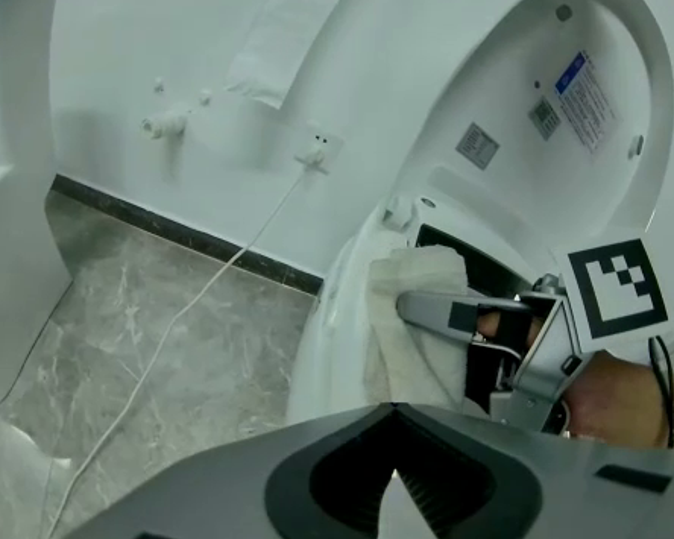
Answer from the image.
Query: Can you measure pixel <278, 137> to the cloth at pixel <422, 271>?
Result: 448 millimeters
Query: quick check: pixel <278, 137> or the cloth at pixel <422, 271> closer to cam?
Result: the cloth at pixel <422, 271>
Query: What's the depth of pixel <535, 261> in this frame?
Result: 306 millimeters
